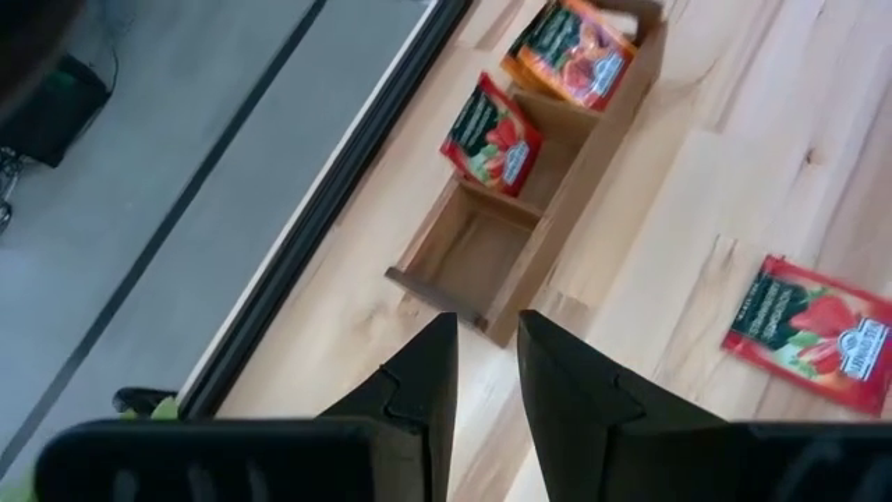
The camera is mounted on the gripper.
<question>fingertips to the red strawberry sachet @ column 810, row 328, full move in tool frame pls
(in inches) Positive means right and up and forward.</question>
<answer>[+7.6, -2.7, +5.0]</answer>
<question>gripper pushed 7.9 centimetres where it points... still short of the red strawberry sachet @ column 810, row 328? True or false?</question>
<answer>true</answer>
